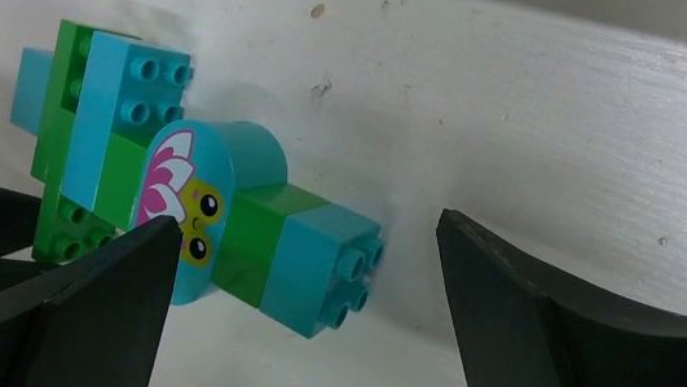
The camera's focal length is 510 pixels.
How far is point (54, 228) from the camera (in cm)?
19.7
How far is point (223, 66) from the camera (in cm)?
19.5
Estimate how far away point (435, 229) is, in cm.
16.1
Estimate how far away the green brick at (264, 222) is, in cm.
16.6
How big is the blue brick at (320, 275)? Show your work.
Actual span ≈ 4.1 cm
Opposite edges: (300, 333), (344, 208)
Apparent span = √((344 - 300)² + (333 - 208)²) = 133 px
